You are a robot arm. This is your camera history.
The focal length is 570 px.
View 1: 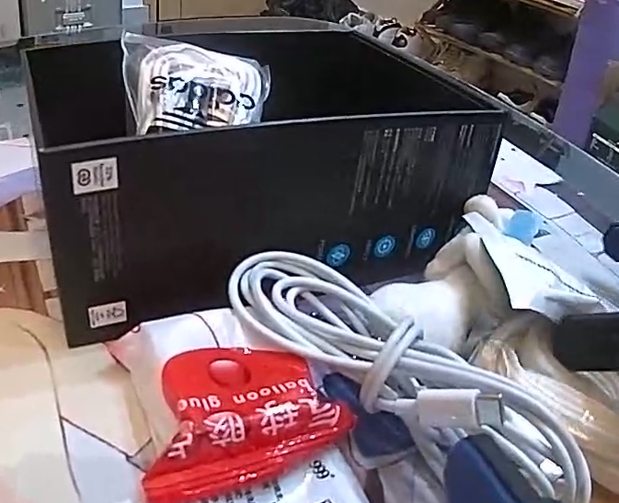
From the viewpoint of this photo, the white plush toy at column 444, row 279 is 21.0 centimetres away.
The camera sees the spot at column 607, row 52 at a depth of 126.0 centimetres.
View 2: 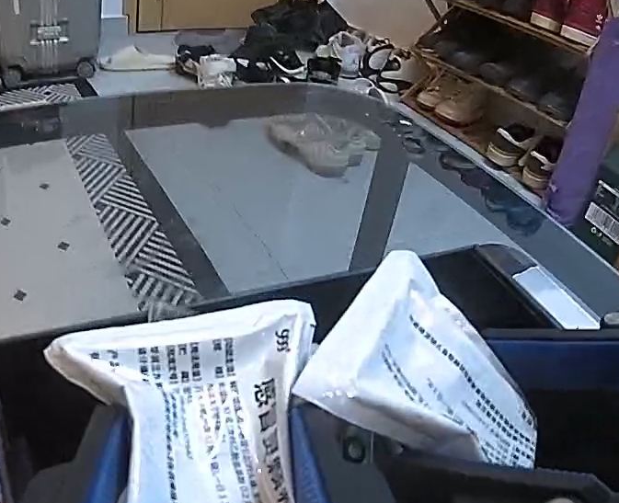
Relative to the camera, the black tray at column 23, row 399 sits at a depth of 13.2 centimetres.
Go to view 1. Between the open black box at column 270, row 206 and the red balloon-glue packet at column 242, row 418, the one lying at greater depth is the open black box.
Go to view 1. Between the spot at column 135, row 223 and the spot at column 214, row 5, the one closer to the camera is the spot at column 135, row 223.
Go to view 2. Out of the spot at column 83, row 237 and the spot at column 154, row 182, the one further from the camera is the spot at column 154, row 182.
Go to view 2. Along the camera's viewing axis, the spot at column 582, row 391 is 16.9 centimetres out.
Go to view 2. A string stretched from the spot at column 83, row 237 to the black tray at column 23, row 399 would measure 18.3 centimetres.
